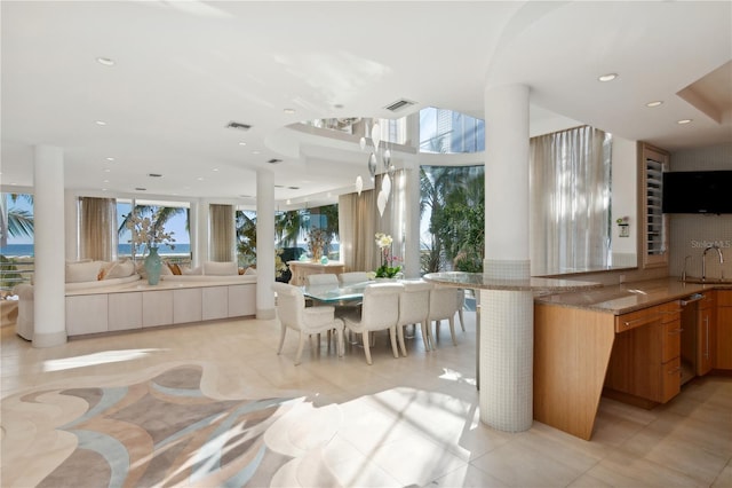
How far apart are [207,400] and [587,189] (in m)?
5.00

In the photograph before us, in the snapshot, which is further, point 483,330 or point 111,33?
point 483,330

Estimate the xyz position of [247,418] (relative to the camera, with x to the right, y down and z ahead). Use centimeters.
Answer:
(-91, 134, 301)

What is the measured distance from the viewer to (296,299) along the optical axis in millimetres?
4301

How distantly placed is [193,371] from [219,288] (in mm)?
2765

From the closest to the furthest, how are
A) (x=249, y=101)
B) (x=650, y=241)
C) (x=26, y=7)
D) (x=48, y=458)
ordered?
1. (x=26, y=7)
2. (x=48, y=458)
3. (x=249, y=101)
4. (x=650, y=241)

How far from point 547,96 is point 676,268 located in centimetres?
346

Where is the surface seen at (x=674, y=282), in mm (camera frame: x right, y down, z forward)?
(3387, 421, 4305)

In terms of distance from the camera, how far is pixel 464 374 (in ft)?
13.3

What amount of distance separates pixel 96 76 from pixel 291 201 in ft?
30.4

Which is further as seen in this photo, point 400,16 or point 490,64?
point 490,64

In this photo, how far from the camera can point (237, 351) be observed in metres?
4.93

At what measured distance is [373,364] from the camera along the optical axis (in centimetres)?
435

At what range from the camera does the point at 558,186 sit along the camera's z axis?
5.37m

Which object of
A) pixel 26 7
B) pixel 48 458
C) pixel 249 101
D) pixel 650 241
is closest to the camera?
pixel 26 7

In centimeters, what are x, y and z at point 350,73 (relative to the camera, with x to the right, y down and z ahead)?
(-12, -129, 298)

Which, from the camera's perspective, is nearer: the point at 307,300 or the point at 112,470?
the point at 112,470

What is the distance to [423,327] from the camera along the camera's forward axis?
4914 millimetres

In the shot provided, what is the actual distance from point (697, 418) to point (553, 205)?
10.0 feet

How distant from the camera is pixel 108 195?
10.2 m

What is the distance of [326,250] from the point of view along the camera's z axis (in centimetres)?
1134

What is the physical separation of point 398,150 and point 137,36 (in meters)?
5.38

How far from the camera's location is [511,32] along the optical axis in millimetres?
2211
